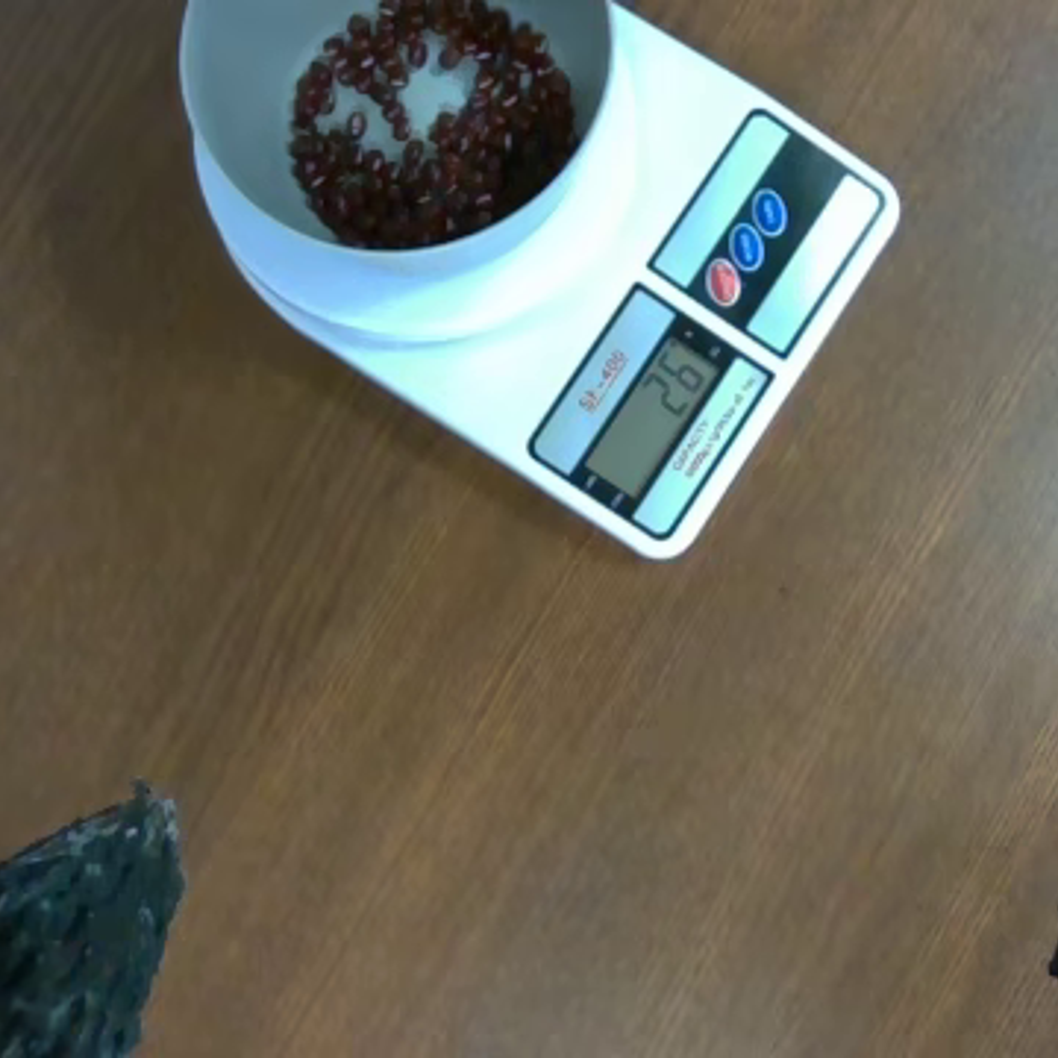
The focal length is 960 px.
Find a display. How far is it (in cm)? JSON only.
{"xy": [671, 392], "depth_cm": 31.6}
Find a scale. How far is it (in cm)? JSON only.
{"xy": [606, 354], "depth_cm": 31.4}
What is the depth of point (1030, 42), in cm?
34.6
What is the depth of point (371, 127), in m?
0.303
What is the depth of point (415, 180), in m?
0.296
